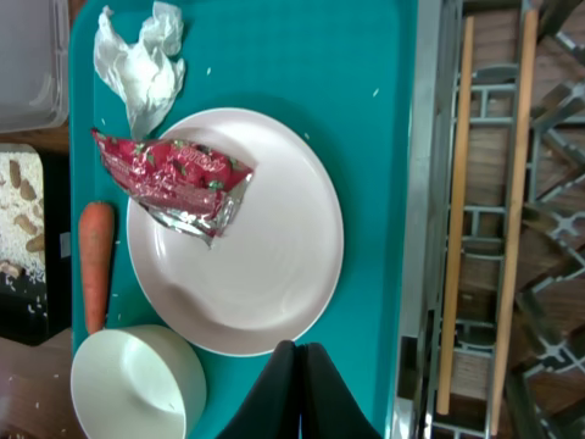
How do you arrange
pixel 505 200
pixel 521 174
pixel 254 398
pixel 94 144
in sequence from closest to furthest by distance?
pixel 254 398
pixel 521 174
pixel 505 200
pixel 94 144

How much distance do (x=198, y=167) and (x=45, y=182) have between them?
0.151m

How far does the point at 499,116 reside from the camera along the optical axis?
0.757ft

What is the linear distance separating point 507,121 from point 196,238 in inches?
9.39

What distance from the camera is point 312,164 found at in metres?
0.276

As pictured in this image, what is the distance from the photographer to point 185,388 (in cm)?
30.1

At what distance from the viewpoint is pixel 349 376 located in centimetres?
29.1

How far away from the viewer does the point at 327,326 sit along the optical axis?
11.57 inches

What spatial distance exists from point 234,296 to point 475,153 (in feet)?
0.673

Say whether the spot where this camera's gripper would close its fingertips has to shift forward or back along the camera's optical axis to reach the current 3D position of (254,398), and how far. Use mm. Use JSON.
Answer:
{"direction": "back", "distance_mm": 30}

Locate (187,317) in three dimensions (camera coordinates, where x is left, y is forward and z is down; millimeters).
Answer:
(88, 330, 82)

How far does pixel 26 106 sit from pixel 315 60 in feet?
0.863

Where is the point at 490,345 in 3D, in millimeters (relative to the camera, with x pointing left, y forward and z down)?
(-119, 235, 76)

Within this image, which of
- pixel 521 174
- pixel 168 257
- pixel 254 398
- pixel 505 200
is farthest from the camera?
pixel 168 257

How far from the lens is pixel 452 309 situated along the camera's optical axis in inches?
9.42

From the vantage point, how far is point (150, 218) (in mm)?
335

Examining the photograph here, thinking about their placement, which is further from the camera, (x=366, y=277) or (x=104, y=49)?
(x=104, y=49)

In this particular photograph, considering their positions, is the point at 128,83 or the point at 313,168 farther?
the point at 128,83

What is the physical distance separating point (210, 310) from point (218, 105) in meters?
0.166

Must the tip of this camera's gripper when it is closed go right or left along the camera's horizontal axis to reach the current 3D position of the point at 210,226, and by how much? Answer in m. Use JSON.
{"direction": "left", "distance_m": 0.063}

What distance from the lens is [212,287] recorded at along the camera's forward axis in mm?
326

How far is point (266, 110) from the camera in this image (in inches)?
11.71

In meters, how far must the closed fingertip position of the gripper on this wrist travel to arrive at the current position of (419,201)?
0.099

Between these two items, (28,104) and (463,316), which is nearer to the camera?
(463,316)

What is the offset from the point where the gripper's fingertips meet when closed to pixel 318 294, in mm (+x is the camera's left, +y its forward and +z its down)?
(-18, 191, 20)

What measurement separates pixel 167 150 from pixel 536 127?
0.794 ft

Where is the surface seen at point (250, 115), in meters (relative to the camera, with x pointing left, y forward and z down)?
(0.030, 0.283, -0.074)
